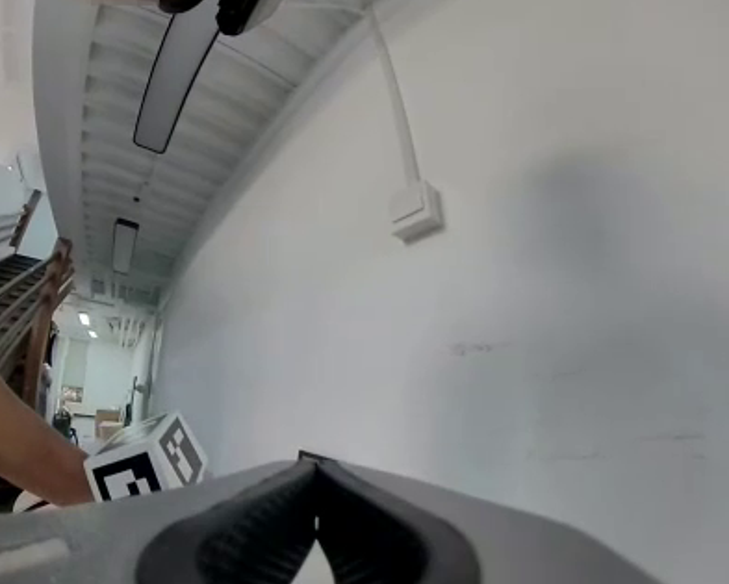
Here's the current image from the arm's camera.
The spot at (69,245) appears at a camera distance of 1982 mm.
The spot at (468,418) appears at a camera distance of 387 mm.
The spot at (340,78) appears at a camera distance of 1021 mm.
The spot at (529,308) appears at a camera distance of 378 mm.
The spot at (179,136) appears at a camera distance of 1564 mm.
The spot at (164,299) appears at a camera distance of 3065 mm.
